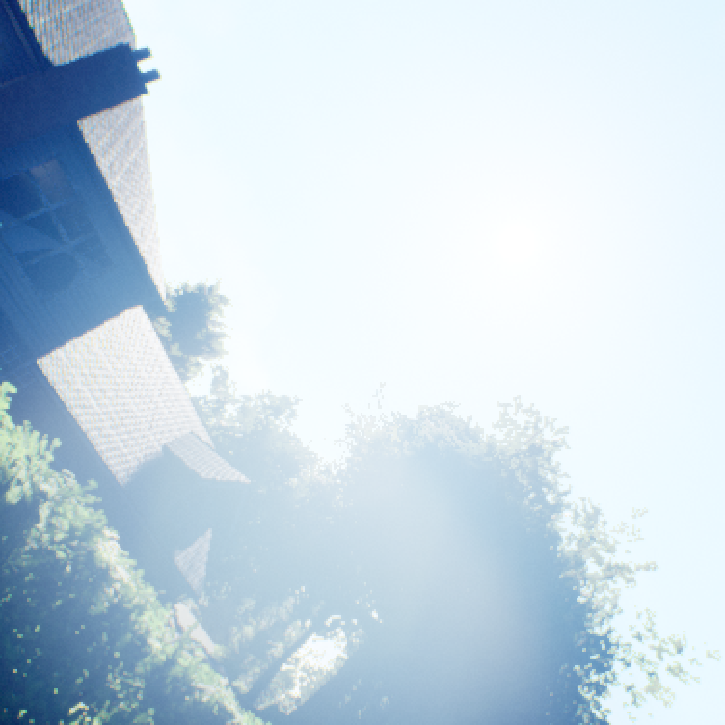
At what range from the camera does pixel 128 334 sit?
20.8 m

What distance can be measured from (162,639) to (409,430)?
45.8 meters

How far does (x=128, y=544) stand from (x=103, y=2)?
15400 mm

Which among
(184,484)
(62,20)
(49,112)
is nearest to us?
(49,112)

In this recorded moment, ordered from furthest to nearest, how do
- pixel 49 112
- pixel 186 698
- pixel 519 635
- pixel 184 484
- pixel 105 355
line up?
pixel 519 635 → pixel 184 484 → pixel 105 355 → pixel 49 112 → pixel 186 698

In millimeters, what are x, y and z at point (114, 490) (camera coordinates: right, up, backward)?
(-7213, -3874, -18259)

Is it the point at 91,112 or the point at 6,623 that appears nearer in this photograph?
the point at 6,623

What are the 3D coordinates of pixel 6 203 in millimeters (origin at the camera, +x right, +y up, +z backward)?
(-13290, 5821, -24430)

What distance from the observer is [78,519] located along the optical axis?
23.0 feet

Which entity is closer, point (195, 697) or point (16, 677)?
point (16, 677)

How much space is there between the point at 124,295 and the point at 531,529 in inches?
1287

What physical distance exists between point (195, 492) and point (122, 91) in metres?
13.9

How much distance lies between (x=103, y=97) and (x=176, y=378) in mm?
11729

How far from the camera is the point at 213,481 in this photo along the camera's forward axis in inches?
790

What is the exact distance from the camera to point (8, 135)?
13445 mm

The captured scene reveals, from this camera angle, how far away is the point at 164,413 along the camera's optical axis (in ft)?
72.9

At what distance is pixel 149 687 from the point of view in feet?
26.9

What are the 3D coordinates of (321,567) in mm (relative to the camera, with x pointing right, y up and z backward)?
(-3082, -16286, -47334)

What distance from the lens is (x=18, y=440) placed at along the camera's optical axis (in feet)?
23.3

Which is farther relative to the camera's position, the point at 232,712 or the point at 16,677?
the point at 232,712

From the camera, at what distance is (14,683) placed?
269 inches

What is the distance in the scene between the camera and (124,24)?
19.1 m

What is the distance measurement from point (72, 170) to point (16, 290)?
121 inches
